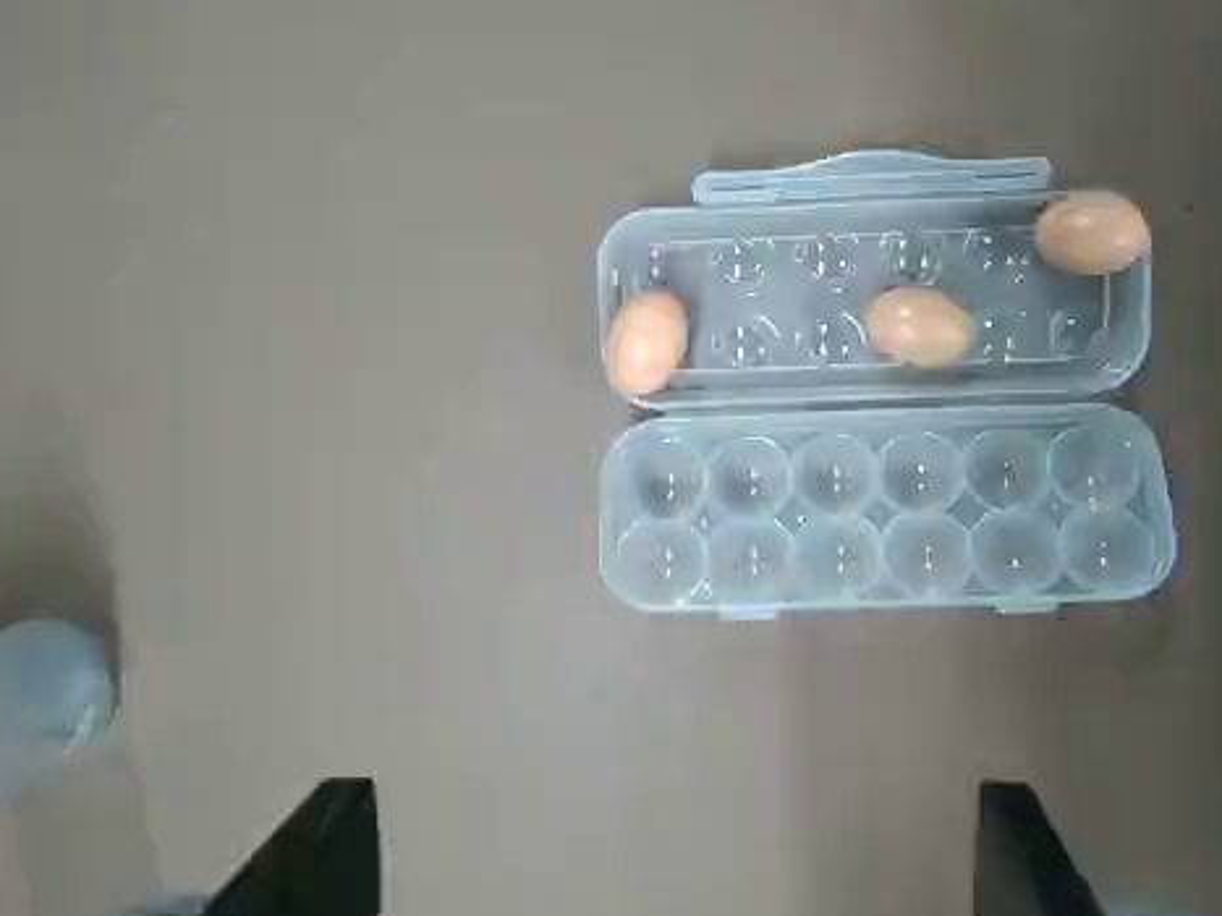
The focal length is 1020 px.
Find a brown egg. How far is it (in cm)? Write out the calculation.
Pixel: (1089, 231)
Edges: (1037, 232), (1150, 232)
Span in pixels = 1150 - 1037 = 113 px
True span ≈ 5.6 cm
Depth = focal length * true span / span in pixels = 1020 * 5.6 / 113 = 50.5 cm
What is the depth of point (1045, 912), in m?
0.106
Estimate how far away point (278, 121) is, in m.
0.583
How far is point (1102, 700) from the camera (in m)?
0.601
